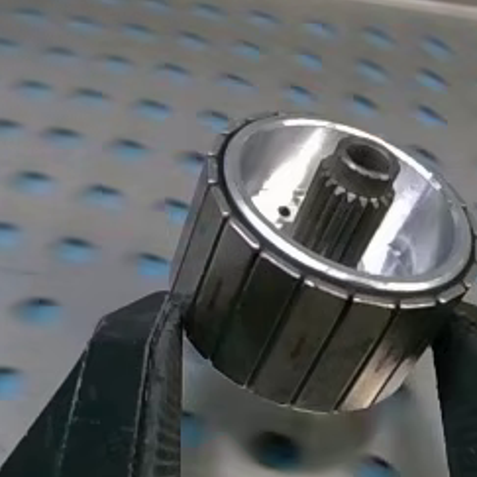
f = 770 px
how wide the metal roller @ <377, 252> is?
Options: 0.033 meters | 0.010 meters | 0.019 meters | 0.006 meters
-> 0.033 meters
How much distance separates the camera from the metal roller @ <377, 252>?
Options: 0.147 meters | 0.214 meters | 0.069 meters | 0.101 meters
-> 0.101 meters
